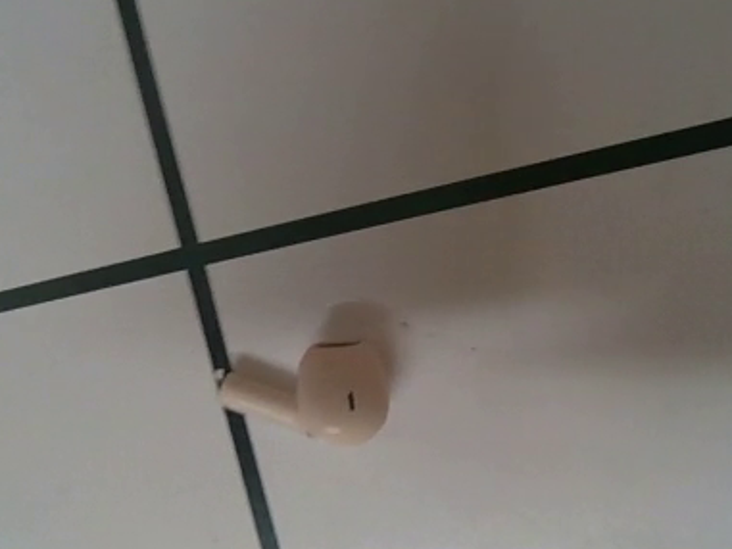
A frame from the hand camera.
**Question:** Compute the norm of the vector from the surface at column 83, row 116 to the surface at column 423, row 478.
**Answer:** 0.089 m

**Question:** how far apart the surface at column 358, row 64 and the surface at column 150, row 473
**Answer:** 0.085 m

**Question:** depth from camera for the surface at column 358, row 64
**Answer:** 0.126 m

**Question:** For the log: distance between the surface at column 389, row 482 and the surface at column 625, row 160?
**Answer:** 0.067 m

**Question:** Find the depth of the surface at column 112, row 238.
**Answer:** 0.138 m

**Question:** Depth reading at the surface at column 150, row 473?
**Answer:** 0.143 m

